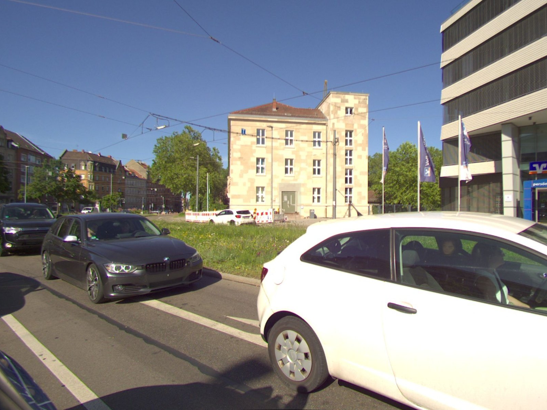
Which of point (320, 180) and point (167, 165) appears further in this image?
point (167, 165)

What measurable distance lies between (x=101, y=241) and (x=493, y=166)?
33.3 meters

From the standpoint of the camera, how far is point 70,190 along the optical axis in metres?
73.6

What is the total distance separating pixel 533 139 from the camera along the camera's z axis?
28128 millimetres

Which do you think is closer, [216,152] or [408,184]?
[408,184]

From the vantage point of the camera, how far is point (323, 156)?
43.3 m

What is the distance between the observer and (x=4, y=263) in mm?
10029

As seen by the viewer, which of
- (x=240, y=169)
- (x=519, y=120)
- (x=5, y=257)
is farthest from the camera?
(x=240, y=169)

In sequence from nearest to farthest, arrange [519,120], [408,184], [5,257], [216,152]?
[5,257] → [519,120] → [408,184] → [216,152]

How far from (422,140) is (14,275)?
22.4 meters

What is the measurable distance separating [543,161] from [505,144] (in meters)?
3.28

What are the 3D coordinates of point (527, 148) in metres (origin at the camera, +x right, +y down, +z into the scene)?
(21.77, -4.75, 28.41)

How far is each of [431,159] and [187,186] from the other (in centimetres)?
5381

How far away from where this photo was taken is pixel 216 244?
1143 cm

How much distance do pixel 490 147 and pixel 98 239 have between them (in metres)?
33.7

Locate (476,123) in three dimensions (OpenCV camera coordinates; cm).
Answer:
(1806, -703, 2967)

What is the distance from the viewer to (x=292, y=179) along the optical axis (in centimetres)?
4272

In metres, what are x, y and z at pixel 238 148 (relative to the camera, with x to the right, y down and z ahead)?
(-4.31, -6.69, 41.93)

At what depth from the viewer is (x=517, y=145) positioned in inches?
1123

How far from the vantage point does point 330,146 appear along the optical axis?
138ft

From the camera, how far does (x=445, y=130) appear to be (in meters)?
33.8

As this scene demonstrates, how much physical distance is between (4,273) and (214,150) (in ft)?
208
